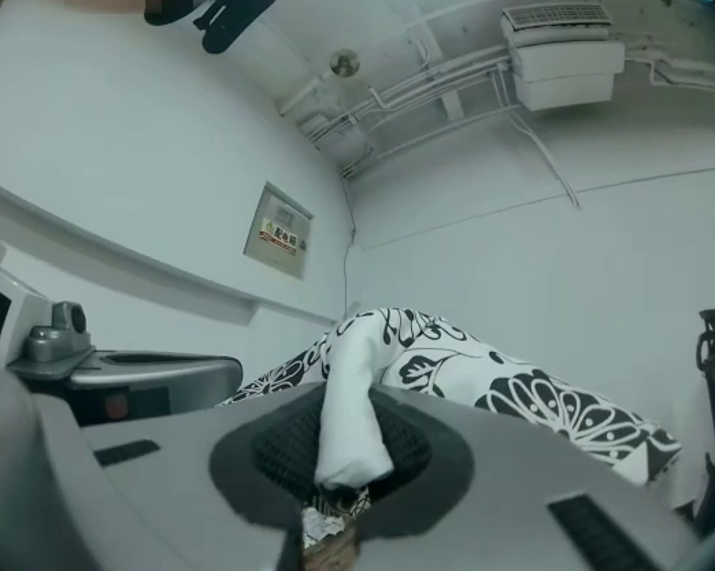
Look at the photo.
What's the spatial distance between the spot at pixel x=215, y=215 and the spot at pixel x=382, y=238, in centimetres?
122 cm

Which one is closer up, the spot at pixel x=382, y=238 or the spot at pixel x=215, y=215?
The spot at pixel x=215, y=215

I want to know how far the spot at pixel x=318, y=103 is from the spot at pixel x=245, y=245. [centimetres]
130 cm

Give me the range from the camera to the spot at pixel x=182, y=247. [centimetres]
79 cm

What's nearer the camera in this picture, the spot at pixel x=280, y=115 or the spot at pixel x=245, y=245?
The spot at pixel x=245, y=245

Where along the depth axis is the spot at pixel x=318, y=103, counting from the camera, in centimetres?
133 cm

What's the distance to the spot at pixel x=500, y=162 from the camera position, in centimetres?
127 cm

